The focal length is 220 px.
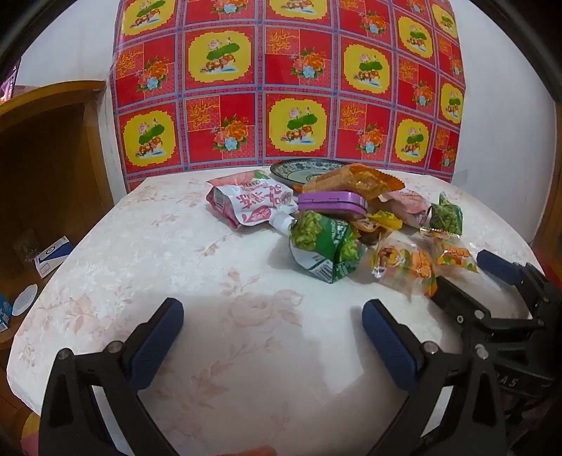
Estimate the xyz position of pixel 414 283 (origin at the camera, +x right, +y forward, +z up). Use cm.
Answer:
(9.4, 11.7, -2.9)

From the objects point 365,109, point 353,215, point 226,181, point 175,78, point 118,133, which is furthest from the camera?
point 365,109

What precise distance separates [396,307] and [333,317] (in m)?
0.044

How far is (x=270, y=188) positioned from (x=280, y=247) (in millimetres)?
63

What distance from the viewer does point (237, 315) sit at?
0.371 feet

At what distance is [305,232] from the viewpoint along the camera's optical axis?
0.387 feet

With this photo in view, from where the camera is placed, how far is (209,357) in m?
0.090

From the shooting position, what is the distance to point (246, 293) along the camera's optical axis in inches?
5.02

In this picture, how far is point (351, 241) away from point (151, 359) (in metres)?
0.128

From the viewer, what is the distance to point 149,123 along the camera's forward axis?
31.9 cm

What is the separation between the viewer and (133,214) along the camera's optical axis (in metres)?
0.222

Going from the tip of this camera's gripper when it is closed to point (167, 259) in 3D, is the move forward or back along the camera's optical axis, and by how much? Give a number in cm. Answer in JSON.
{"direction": "forward", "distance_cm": 2.4}

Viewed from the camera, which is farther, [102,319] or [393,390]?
[102,319]

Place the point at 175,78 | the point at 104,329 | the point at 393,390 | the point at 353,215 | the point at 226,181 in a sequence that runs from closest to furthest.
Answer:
the point at 393,390 < the point at 104,329 < the point at 353,215 < the point at 226,181 < the point at 175,78

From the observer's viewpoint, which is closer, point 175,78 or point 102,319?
point 102,319

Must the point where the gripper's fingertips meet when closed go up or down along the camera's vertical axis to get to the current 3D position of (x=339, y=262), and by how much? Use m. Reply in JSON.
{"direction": "up", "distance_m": 0.020}

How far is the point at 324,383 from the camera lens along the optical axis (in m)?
0.079

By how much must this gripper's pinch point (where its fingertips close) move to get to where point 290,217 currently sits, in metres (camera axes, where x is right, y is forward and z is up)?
(0.015, 0.049, 0.053)

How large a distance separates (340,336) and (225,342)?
0.060 meters

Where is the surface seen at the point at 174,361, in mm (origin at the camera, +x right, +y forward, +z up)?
(-48, 86, -60)

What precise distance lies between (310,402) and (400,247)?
11.0 cm

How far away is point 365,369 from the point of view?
0.083 metres

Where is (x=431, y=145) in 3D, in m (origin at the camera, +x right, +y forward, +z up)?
(0.414, 0.406, 0.245)

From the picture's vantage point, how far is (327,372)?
0.275 ft

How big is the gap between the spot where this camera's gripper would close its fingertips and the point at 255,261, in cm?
3.2

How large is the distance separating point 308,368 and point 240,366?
3.2 centimetres

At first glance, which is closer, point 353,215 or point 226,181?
point 353,215
